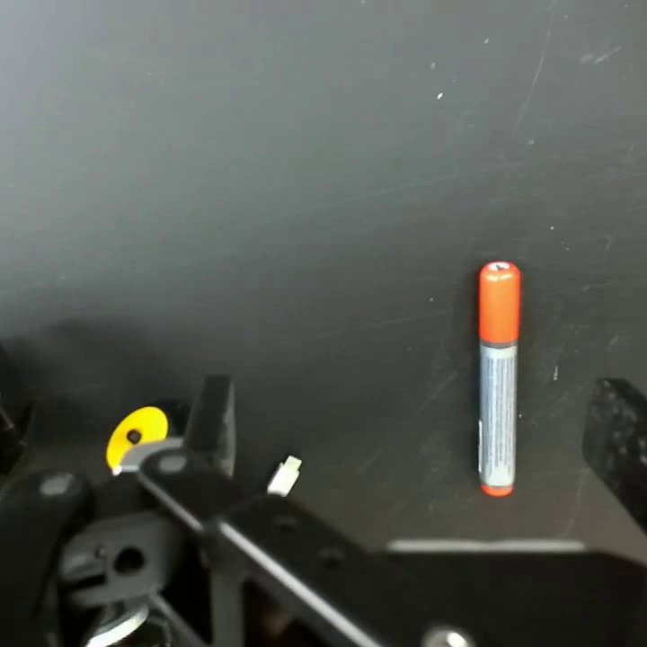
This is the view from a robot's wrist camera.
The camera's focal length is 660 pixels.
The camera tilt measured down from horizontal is 66 degrees.
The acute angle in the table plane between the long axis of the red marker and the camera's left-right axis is 85 degrees.
